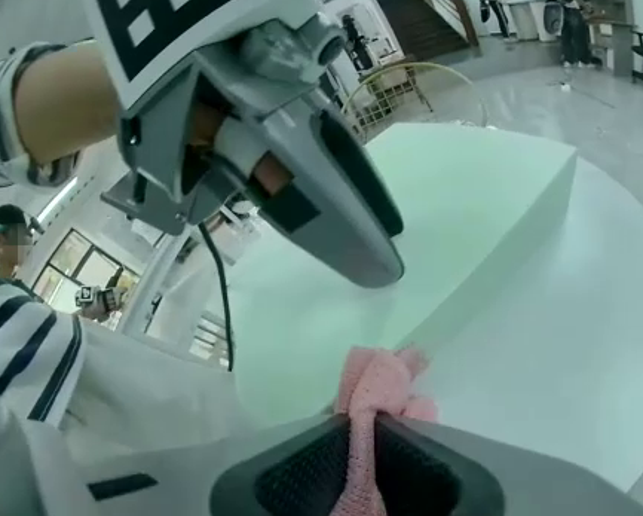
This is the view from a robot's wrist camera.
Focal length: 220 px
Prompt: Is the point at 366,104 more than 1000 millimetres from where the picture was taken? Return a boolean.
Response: true

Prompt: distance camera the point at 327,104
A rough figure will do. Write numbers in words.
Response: one hundred twenty-four millimetres

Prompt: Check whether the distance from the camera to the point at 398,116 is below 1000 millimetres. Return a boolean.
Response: false

